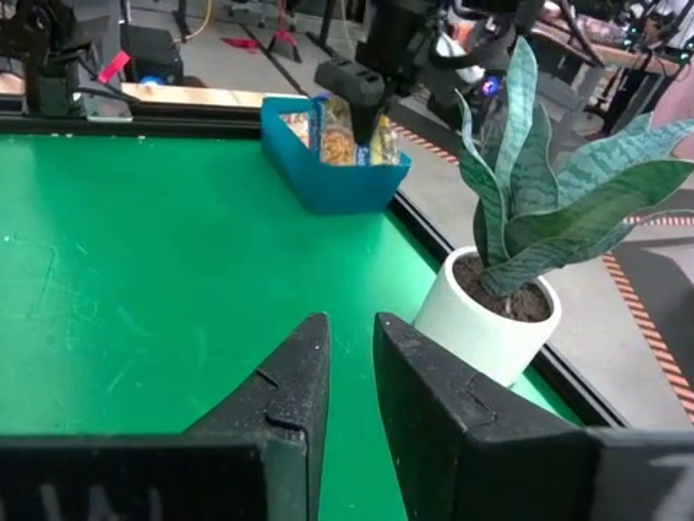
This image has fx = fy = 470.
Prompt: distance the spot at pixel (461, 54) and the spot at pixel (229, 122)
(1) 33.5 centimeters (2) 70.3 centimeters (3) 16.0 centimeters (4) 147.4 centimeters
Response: 1

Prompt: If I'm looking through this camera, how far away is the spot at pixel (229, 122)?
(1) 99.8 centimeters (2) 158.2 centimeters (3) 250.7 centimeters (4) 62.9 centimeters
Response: 4

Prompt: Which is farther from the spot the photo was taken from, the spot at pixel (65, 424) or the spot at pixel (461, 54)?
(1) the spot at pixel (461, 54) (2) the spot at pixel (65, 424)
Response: 1

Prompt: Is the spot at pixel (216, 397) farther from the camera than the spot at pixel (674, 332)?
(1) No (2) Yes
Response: 1

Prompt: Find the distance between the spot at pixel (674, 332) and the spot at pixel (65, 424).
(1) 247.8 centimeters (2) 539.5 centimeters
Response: 1

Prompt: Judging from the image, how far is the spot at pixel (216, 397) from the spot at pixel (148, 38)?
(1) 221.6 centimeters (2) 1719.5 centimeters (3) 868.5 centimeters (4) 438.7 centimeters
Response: 1

